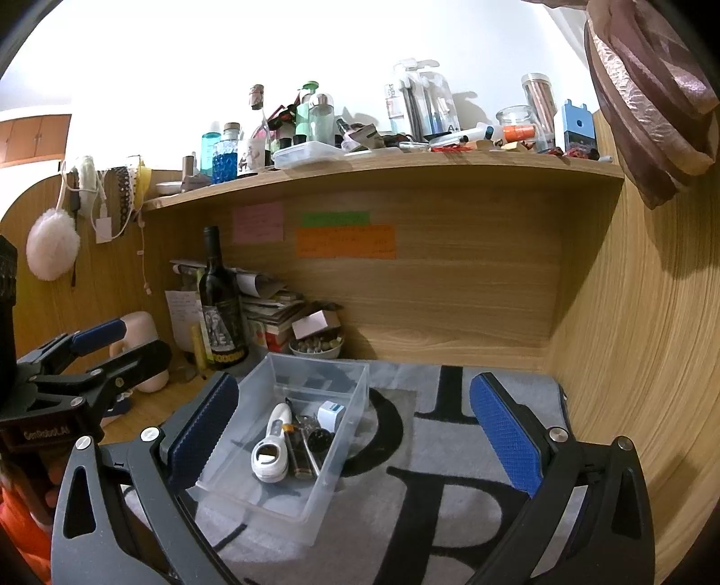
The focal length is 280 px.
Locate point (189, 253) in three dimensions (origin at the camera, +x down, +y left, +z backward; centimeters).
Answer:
(-10.9, 38.8, -57.3)

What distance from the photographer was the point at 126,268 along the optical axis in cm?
41.2

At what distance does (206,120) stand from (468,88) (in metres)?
0.656

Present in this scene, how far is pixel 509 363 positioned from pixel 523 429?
1.630 feet

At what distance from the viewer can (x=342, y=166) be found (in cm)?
28.0

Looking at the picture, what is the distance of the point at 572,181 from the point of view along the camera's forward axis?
24.5 centimetres

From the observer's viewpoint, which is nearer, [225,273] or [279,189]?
[279,189]

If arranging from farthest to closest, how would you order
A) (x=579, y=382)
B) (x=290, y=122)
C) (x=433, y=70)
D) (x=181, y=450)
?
(x=290, y=122) > (x=433, y=70) > (x=579, y=382) > (x=181, y=450)

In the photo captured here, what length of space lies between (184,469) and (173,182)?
571 mm

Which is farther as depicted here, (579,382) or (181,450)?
(579,382)

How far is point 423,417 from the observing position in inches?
14.71

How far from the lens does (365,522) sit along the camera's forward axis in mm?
215

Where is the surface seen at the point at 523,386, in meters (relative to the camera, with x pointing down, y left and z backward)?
(0.144, -0.281, -0.381)

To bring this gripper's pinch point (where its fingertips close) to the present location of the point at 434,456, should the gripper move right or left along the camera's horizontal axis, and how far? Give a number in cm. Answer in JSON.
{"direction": "right", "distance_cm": 10.1}

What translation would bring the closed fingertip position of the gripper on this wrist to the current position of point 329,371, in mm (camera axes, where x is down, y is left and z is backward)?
(72, 37, -277)

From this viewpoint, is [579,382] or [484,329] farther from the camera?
[484,329]

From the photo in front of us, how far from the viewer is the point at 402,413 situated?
1.272 feet

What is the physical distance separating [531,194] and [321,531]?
566 mm

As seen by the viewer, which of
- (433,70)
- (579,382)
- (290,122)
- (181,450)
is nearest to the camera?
(181,450)

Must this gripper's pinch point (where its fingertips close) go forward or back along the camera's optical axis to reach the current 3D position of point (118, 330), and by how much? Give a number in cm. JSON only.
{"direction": "forward", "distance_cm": 4.6}

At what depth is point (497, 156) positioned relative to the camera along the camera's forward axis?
22.4cm

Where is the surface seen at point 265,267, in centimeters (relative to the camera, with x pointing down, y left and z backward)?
(-7.2, 19.9, -61.0)

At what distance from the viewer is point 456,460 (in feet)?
0.939

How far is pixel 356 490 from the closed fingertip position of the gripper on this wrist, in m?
0.220

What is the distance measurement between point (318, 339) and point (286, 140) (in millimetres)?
361

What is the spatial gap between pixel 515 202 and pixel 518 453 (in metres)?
0.462

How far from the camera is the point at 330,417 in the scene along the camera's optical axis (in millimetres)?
339
